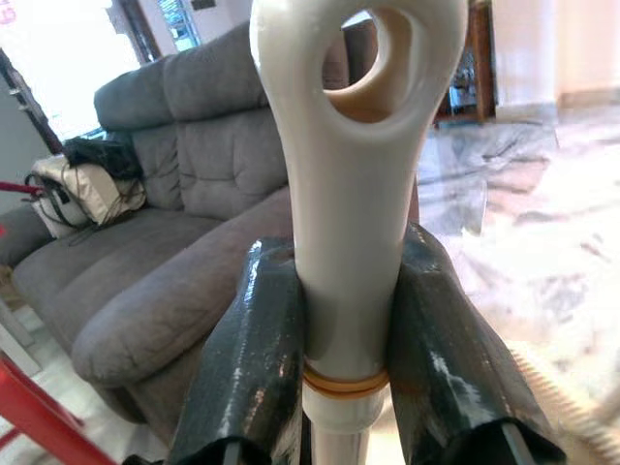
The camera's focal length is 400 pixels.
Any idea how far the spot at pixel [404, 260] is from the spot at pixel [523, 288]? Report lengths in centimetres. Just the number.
129.2
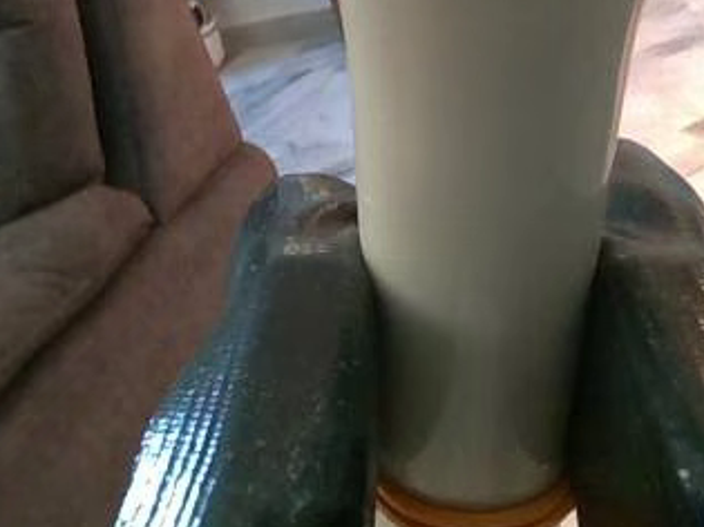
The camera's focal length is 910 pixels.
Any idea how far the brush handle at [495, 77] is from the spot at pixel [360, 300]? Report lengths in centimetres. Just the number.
2.3
